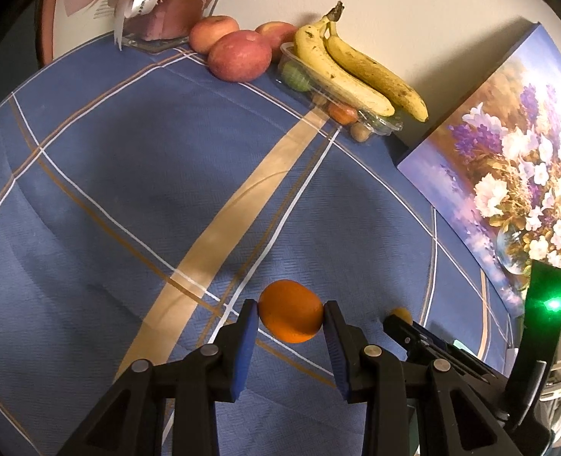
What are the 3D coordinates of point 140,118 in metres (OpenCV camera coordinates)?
(-0.132, -0.106, 0.176)

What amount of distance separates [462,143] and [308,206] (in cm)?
25.4

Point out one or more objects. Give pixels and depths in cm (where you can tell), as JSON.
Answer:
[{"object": "clear tray", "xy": [360, 121]}, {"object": "orange", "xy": [291, 311], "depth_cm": 10.0}]

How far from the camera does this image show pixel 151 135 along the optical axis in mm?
175

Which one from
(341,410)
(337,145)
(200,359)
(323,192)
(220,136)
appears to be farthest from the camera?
(337,145)

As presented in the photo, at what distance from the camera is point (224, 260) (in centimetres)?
16.0

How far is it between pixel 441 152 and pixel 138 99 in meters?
0.384

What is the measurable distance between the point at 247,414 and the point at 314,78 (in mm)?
341

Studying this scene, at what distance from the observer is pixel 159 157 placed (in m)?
0.170

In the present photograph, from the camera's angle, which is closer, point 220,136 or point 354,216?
point 220,136

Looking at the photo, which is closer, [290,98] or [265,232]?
[265,232]

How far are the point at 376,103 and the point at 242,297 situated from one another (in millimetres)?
270

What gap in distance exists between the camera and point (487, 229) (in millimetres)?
294

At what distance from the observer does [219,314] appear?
0.474 feet

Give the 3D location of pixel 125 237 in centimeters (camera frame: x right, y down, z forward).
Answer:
(-10.7, 0.5, 13.7)

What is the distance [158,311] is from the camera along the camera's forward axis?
0.129 meters

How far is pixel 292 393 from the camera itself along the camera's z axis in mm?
139

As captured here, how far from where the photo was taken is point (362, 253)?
21.3 centimetres
